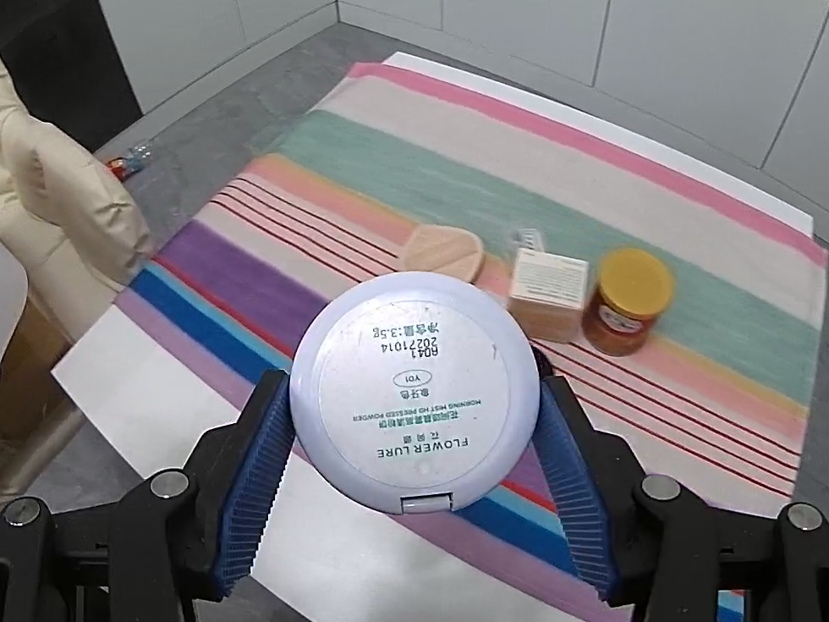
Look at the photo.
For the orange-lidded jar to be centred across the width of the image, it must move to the left.
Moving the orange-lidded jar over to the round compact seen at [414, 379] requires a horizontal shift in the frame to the left.
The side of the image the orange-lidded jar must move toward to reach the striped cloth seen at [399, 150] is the left.
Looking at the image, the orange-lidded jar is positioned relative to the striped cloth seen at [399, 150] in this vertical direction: down.
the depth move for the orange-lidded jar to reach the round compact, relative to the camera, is closer
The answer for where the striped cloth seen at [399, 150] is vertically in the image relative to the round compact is up.
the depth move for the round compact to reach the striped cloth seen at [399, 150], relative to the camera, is farther
